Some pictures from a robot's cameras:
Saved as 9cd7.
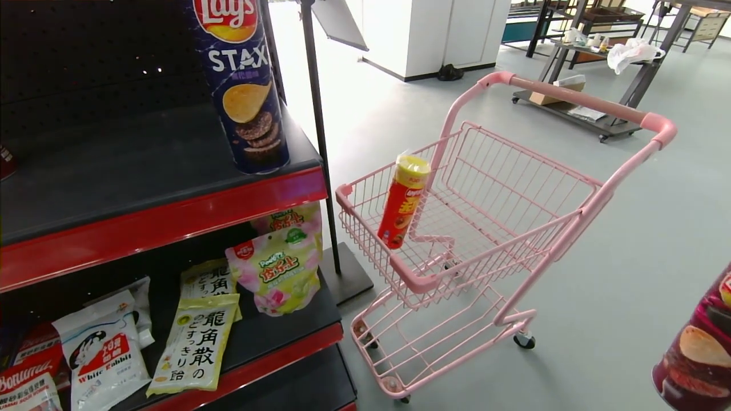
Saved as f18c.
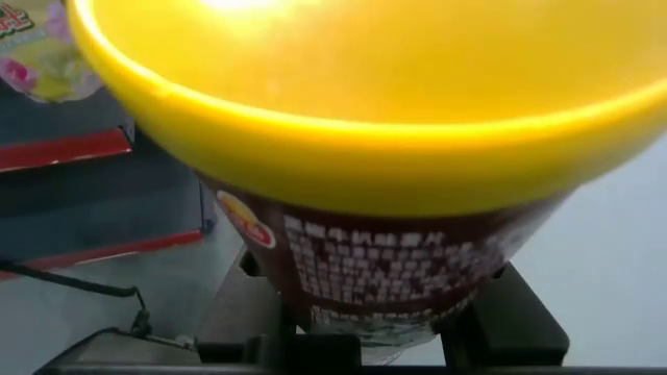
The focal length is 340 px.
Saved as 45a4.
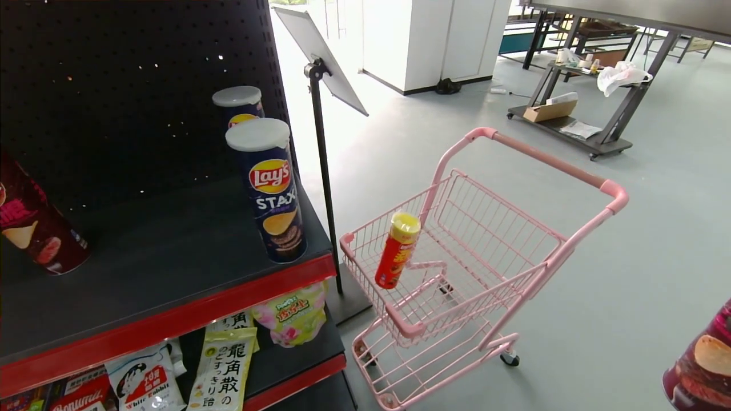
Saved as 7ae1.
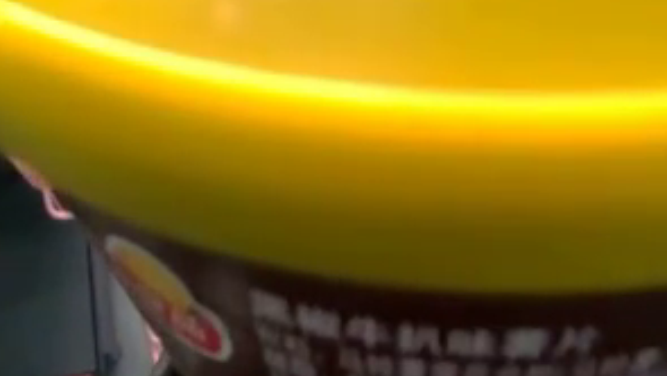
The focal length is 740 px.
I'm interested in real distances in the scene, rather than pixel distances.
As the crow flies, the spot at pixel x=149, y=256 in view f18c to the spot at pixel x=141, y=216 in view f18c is 4.6 inches.
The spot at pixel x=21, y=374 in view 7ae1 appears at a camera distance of 40.5 inches.
